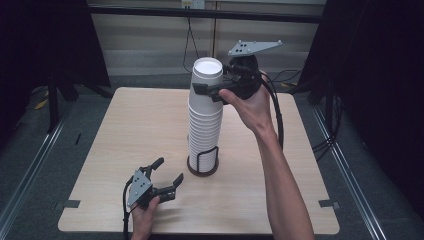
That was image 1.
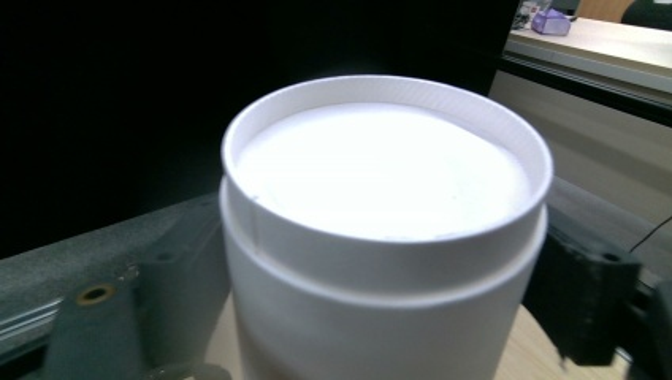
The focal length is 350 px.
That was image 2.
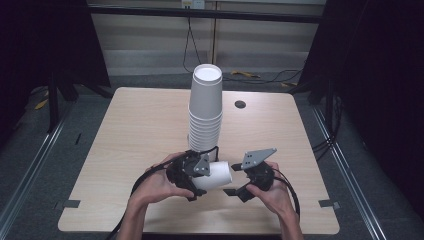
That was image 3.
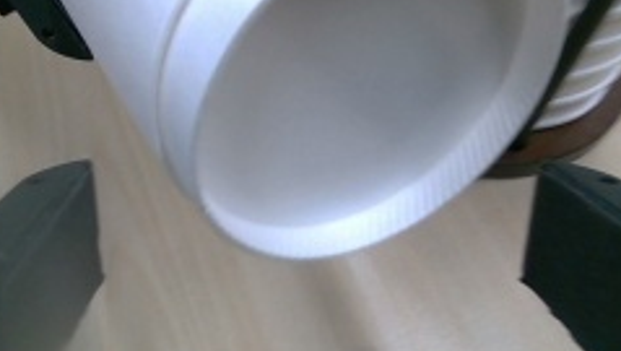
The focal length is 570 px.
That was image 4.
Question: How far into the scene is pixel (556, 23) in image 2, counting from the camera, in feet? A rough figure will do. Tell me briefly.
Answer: I'd estimate 5 ft.

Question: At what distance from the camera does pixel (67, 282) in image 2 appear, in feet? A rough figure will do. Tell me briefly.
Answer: 4 ft from the camera.

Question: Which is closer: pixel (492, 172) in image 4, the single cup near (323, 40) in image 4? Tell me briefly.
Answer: Going with the single cup near (323, 40) in image 4.

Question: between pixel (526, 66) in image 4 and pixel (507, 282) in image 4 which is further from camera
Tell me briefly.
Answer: It would be pixel (507, 282) in image 4.

